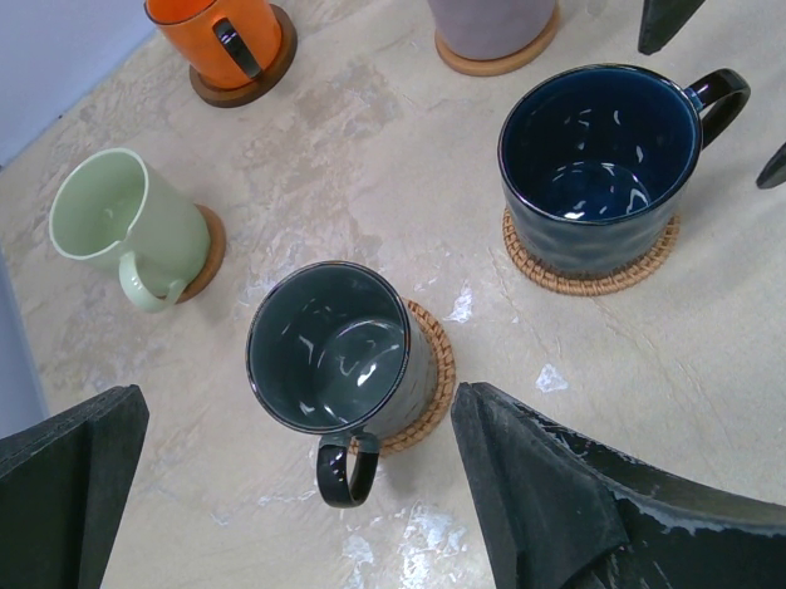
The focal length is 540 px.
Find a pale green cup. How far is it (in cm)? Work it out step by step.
Location: (146, 254)
Endpoints: (66, 178), (193, 278)
Span in the image = sqrt((193 - 66)^2 + (278 - 178)^2) = 162 px
Actual span ≈ 11.6 cm
Depth = focal length * actual span / span in the image = 540 * 11.6 / 162 = 38.7 cm
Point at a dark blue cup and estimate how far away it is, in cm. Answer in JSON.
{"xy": [608, 131], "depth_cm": 29.6}
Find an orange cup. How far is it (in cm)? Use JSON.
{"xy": [222, 32], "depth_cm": 40.4}
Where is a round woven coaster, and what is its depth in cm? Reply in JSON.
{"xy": [589, 288], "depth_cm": 31.8}
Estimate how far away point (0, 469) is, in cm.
8.6
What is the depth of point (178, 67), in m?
0.536
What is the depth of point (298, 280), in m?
0.294
